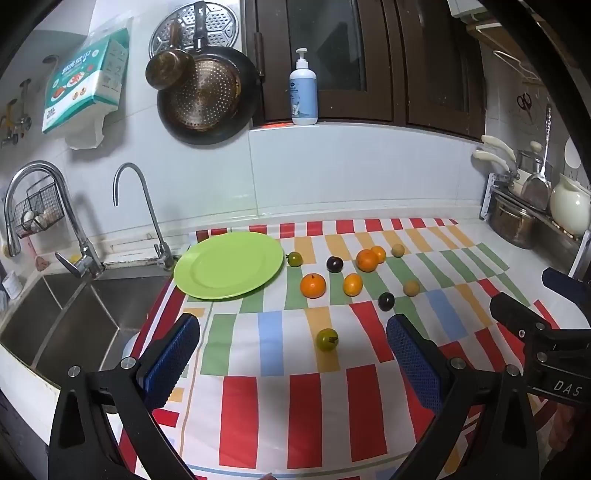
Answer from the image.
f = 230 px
Can you tell how far the green plate at [207, 281] is from the camera?
a. 1215 mm
b. 697 mm
c. 399 mm
d. 2119 mm
c
When you look at this picture and think about how far things are from the camera, which would you say is nearer, the pump bottle at [304, 89] or the point at [450, 211]?
a. the pump bottle at [304, 89]
b. the point at [450, 211]
a
Checking: how far is the point at [200, 70] from my camera right now?
a. 148 mm
b. 214 mm
c. 311 mm
c
Length of the straight line joining the pump bottle at [304, 89] and the point at [407, 187]?
a. 358 mm
b. 179 mm
a
how far away is the point at [250, 70] from the camera in this shot
a. 792 mm
b. 1208 mm
c. 519 mm
d. 341 mm
d
From where this photo was taken, how far away is the point at [407, 187]?
a. 532 mm
b. 260 mm
a
does the point at [398, 134] exceed 1000 mm in distance from the camera
a. Yes
b. No
b
